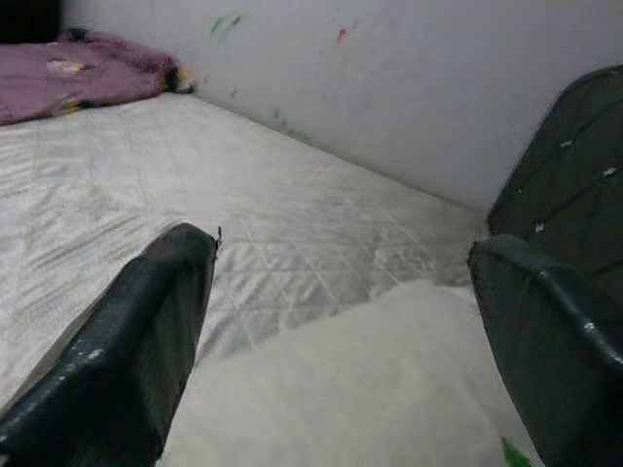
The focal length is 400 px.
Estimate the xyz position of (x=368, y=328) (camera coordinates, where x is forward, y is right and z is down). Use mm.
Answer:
(492, 69, 120)

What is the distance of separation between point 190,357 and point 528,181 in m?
1.228

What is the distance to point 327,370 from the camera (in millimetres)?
400

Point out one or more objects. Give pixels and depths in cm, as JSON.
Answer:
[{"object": "pillow", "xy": [370, 389], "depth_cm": 38.2}]

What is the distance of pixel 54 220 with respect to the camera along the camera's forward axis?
69.0 cm

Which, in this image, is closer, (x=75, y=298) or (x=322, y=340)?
(x=322, y=340)

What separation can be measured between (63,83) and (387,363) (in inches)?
48.94

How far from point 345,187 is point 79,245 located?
0.761 metres

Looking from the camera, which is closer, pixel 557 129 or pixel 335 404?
pixel 335 404

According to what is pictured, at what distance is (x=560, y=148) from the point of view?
1005mm

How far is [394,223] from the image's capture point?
43.73 inches

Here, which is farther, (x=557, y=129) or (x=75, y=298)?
(x=557, y=129)

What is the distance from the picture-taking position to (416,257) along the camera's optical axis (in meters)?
0.983

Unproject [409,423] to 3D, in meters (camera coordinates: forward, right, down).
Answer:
(0.356, 0.087, 0.173)

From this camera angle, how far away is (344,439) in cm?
33.0

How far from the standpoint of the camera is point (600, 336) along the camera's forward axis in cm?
6.1

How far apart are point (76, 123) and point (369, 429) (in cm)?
106.4

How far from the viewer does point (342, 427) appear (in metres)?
0.339
